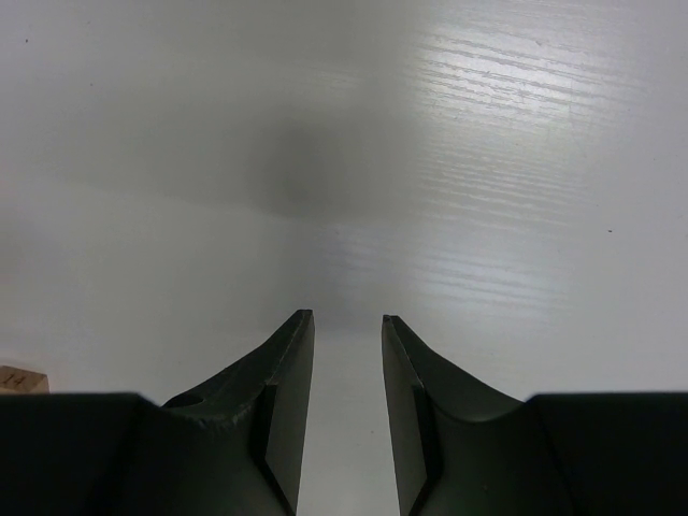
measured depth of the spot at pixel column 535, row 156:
16.3 centimeters
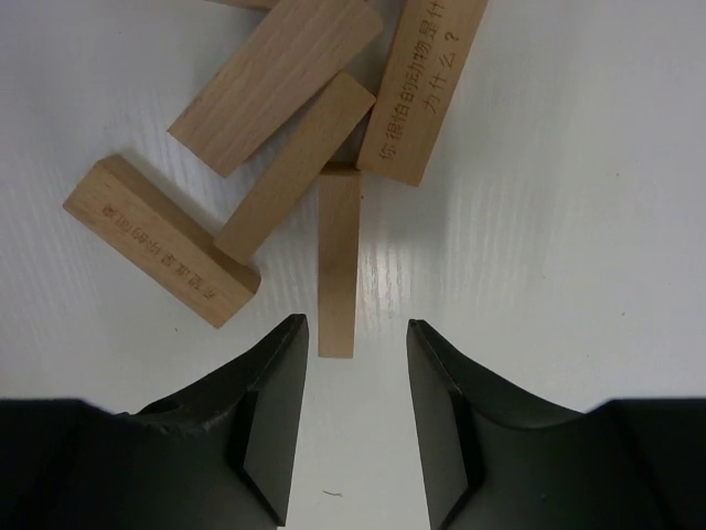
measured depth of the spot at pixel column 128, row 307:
19.1 centimeters
